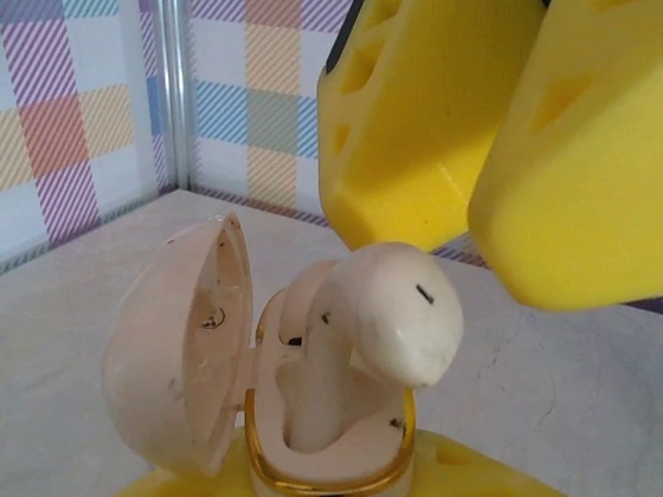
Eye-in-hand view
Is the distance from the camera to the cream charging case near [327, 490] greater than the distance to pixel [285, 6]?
No

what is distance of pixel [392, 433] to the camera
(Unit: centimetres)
About 6.9 centimetres

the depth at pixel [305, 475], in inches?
About 2.5 inches

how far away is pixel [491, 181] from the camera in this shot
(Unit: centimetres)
About 5.1 centimetres

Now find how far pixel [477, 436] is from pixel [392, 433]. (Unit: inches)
About 16.1 inches

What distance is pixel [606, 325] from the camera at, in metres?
About 0.596 metres

